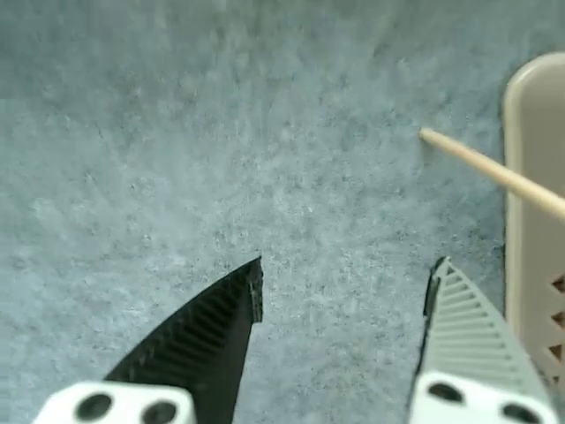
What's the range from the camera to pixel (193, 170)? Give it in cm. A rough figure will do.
Approx. 18 cm
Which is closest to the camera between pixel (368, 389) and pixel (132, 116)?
Pixel (132, 116)
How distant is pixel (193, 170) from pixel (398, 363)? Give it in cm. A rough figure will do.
Approx. 14 cm
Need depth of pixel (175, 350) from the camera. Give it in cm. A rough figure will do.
Approx. 9 cm
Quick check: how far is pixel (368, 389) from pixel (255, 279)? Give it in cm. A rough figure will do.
Approx. 12 cm
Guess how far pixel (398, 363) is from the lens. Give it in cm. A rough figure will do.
Approx. 20 cm
